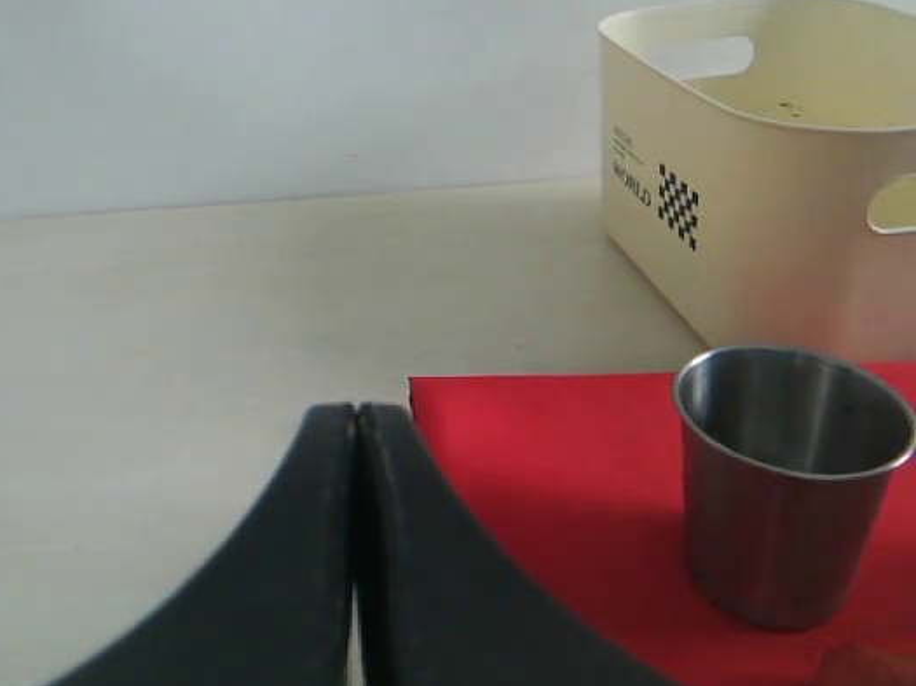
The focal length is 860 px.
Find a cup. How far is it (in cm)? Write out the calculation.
Location: (794, 475)
Endpoints: (794, 349), (794, 631)
Size in the image = 631 - 349 = 282 px
Actual size: about 9.9 cm
Distance = focal length * actual size / size in the image = 860 * 9.9 / 282 = 30.2 cm
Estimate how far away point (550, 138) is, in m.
0.664
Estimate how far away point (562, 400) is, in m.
0.420
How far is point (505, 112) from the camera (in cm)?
65.4
